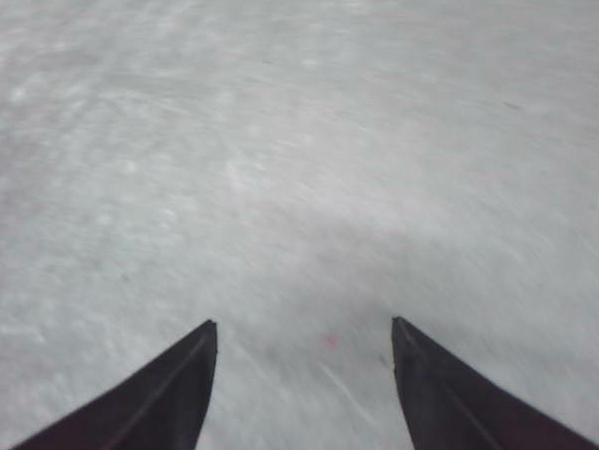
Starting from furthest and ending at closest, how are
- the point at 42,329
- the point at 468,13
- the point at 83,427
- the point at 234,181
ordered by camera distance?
the point at 468,13, the point at 234,181, the point at 42,329, the point at 83,427

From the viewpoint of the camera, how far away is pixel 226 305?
0.323m

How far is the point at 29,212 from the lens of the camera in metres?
0.366

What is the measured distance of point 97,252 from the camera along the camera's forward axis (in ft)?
1.139

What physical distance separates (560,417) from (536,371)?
2.9 cm

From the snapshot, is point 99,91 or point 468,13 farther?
point 468,13

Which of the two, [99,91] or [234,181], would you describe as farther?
[99,91]

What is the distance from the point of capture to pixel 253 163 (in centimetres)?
38.1

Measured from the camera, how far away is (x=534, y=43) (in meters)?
0.432

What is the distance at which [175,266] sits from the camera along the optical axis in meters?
0.339

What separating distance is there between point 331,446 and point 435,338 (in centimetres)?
9.7

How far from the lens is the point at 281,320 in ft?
1.036

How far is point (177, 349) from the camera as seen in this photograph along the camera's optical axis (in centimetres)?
10.5

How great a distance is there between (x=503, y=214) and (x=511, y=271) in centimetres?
4.8

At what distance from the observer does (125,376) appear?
0.993 ft

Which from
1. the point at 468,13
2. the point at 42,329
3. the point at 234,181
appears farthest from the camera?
the point at 468,13

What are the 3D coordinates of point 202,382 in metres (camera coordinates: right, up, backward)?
(-0.023, -0.038, -0.108)

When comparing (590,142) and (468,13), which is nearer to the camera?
(590,142)

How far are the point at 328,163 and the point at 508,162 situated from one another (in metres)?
0.147

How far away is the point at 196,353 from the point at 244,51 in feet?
1.300

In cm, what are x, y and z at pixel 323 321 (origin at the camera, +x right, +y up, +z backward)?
(1.7, -6.8, -31.4)

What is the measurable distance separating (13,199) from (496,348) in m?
0.387

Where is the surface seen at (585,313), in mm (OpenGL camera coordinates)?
(196, -61, -309)
